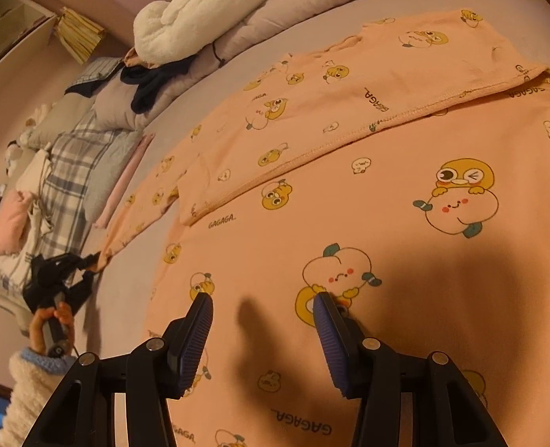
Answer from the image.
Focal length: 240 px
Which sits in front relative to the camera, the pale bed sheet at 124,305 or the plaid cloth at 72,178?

The pale bed sheet.

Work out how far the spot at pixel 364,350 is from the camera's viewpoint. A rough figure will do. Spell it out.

Seventy millimetres.

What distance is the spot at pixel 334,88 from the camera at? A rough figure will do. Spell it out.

One hundred eighty millimetres.

